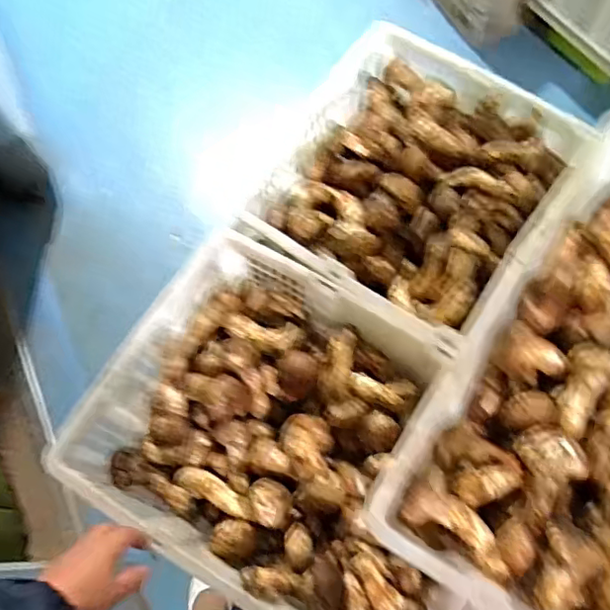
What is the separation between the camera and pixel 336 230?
74.5 cm

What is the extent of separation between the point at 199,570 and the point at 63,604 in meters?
0.18

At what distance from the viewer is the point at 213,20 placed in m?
1.87

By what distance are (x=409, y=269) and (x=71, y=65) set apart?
4.541 ft

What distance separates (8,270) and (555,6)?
4.929ft

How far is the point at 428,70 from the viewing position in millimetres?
812

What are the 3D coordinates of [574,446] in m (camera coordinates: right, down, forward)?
(0.238, 0.125, 0.473)

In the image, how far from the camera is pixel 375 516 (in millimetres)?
442

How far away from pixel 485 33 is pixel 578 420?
1.52 m

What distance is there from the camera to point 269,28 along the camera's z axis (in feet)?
6.00

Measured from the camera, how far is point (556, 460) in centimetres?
45.3

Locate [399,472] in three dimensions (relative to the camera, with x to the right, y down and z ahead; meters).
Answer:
(0.080, 0.140, 0.458)

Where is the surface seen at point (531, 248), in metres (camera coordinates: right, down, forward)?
(0.208, -0.049, 0.515)

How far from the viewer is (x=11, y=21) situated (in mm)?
1774

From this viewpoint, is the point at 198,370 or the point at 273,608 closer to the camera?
the point at 273,608

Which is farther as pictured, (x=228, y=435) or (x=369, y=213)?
(x=369, y=213)

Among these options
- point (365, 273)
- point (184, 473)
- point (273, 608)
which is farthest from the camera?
point (365, 273)

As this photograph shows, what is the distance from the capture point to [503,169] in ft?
2.45

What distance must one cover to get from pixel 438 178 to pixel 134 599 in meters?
0.96

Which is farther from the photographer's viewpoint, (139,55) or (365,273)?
(139,55)

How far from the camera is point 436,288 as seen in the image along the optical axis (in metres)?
0.73

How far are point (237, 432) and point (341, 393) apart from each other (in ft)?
0.43

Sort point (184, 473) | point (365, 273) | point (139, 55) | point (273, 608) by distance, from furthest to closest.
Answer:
point (139, 55)
point (365, 273)
point (184, 473)
point (273, 608)
